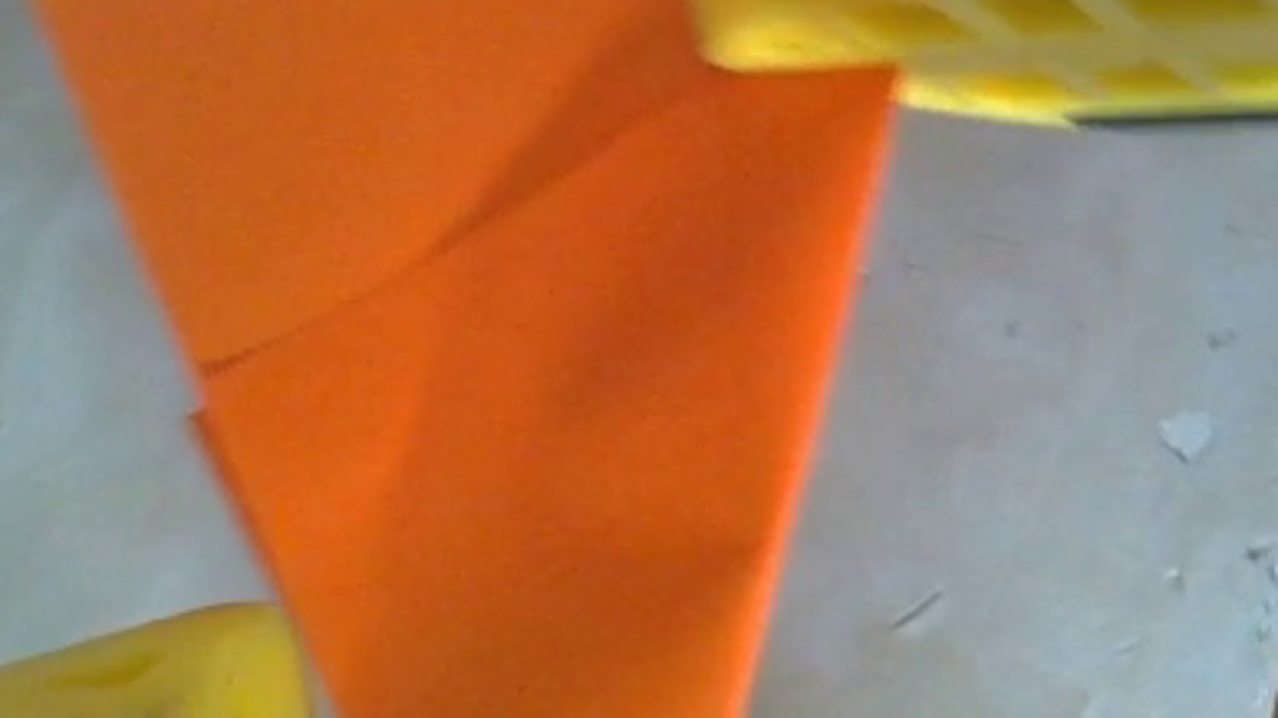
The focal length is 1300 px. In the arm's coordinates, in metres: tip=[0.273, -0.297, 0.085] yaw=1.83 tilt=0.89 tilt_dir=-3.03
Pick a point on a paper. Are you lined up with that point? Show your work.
Paper: pixel (439, 169)
Spot straight below the gripper: (733, 704)
Error right in the image: about -0.033 m
Error up in the image: about 0.052 m
Image right, in the arm's axes = (cos(yaw), sin(yaw)) = (cos(1.83), sin(1.83)) = (-0.256, 0.967)
Image up, in the arm's axes = (-sin(yaw), cos(yaw)) = (-0.967, -0.256)
Move = error right * image right + error up * image up = -0.033 * (-0.256, 0.967) + 0.052 * (-0.967, -0.256) = (-0.042, -0.045) m
Goal = tip + move = (0.273, -0.297) + (-0.042, -0.045) = (0.231, -0.342) m
Length of the move = sqrt((-0.042)^2 + (-0.045)^2) = 0.062 m
Lined up (within 0.02 m)? 0.062 >= 0.02, so no
